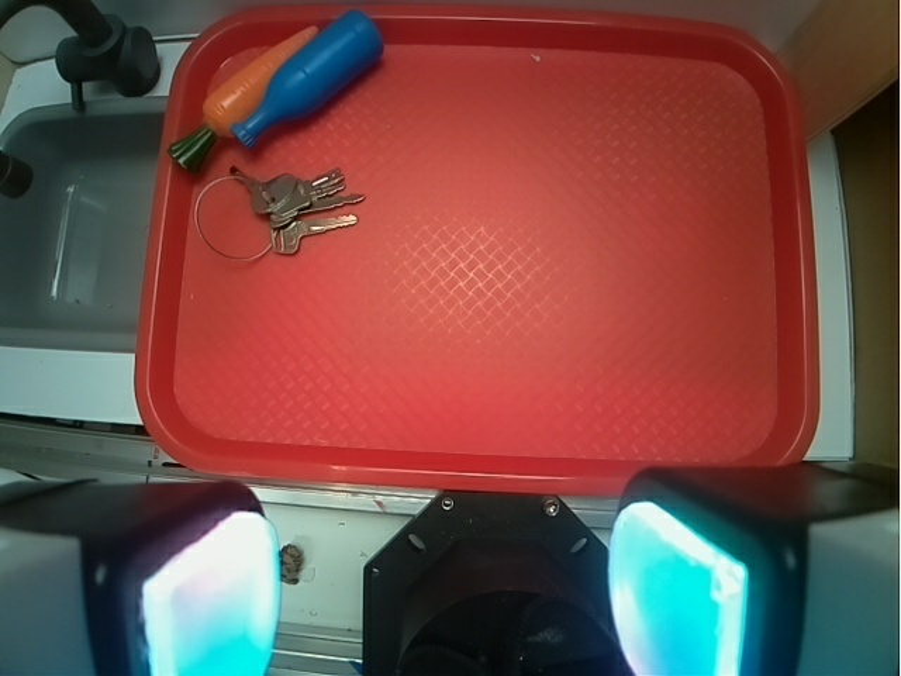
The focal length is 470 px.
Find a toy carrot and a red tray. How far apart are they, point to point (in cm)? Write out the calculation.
Toy carrot: pixel (242, 88), depth ≈ 28.3 cm
Red tray: pixel (562, 280), depth ≈ 29.0 cm
Difference across the image ≈ 23.5 cm
Depth difference = 29.0 - 28.3 = 0.7 cm
Total distance = √(difference across the image² + depth difference²) = √(23.5² + 0.7²) = 23.5 cm
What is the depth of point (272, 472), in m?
0.279
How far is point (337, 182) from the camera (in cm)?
29.7
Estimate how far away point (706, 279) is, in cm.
28.6
